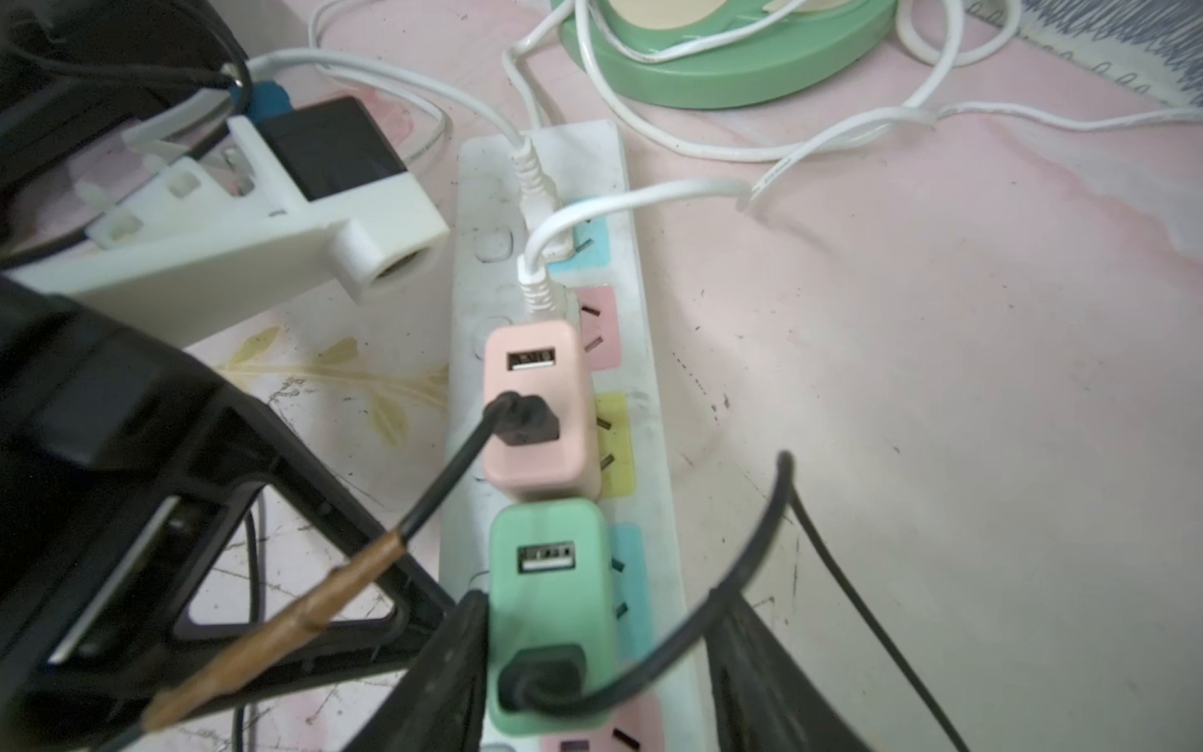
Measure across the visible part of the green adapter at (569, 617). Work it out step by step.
Real size ≈ 2.5 cm
Edges: (489, 617), (614, 617)
Size in pixels = 614 - 489 = 125 px
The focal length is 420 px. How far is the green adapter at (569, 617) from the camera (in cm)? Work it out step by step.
Distance = focal length * real size / size in pixels = 420 * 2.5 / 125 = 8.4 cm
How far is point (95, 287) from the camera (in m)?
0.074
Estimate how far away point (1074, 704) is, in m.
0.133
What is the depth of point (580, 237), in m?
0.174
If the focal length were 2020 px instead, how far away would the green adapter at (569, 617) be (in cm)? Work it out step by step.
Distance = focal length * real size / size in pixels = 2020 * 2.5 / 125 = 40.4 cm
